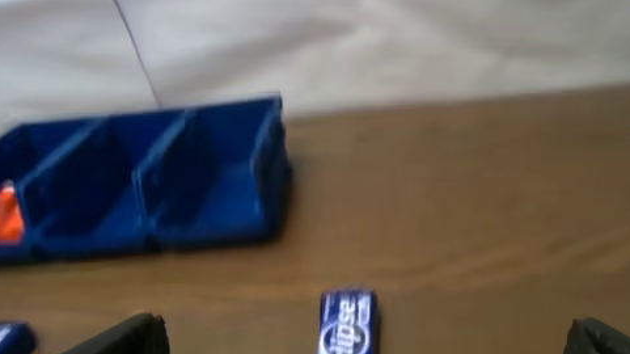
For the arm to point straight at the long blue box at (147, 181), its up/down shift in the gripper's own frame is 0.087 m down.
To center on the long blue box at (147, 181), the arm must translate left.
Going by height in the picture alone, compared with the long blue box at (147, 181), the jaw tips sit lower.
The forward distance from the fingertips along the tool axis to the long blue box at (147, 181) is 0.230 m.
